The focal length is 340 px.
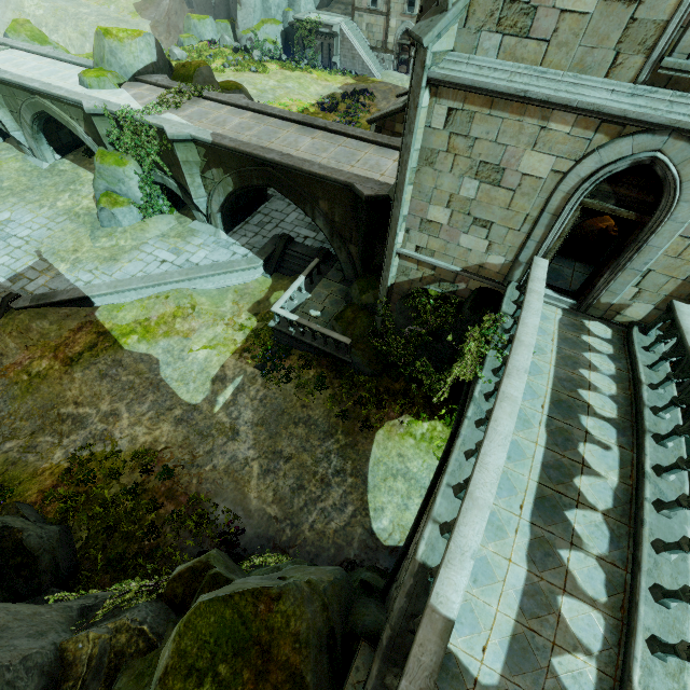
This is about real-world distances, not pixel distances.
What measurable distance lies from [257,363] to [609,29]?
45.7ft

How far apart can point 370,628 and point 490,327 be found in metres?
6.44

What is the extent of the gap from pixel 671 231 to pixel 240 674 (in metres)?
10.8

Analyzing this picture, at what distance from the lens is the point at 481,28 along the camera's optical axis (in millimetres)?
6535

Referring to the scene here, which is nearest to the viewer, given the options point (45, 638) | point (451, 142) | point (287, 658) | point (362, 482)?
point (287, 658)

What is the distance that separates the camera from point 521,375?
5.90 m

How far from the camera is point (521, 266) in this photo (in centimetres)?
928

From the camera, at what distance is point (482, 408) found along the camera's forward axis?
6.84 meters

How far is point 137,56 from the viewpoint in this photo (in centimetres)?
1797

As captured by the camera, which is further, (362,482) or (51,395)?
(51,395)

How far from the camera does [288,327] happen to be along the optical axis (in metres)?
14.8

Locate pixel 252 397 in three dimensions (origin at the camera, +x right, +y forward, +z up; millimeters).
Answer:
(-3826, 14320, -2170)

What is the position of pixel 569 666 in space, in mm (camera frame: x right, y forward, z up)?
(3281, 5035, -4697)

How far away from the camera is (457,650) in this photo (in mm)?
5219

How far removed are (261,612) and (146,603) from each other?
3.24 metres

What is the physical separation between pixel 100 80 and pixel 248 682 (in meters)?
24.8

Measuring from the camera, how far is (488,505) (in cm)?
480

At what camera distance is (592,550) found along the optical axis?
5.75 meters

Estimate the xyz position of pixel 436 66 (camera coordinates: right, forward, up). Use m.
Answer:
(1.87, 7.09, 5.73)

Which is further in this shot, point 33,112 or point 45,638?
point 33,112

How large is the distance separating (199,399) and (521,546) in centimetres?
1243

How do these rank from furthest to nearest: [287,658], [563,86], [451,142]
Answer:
[451,142], [563,86], [287,658]

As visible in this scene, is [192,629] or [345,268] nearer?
[192,629]
